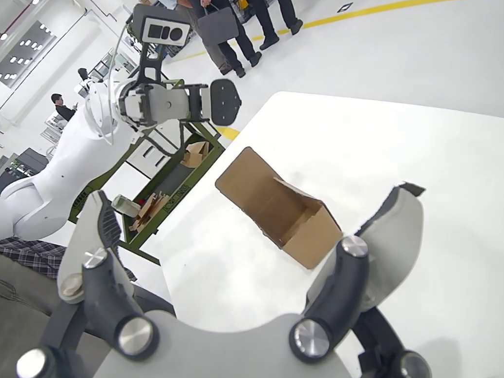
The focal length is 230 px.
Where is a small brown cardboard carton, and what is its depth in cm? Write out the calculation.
Pixel: (196, 153)
Endpoints: (190, 168), (200, 142)
Span in the image = √((200 - 190)² + (168 - 142)²) = 28 px
Real span ≈ 14.4 cm
Depth = focal length × real span / span in the image = 230 × 14.4 / 28 = 118.3 cm
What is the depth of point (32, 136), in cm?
468.3
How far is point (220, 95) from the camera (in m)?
0.298
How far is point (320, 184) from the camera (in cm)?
43.3
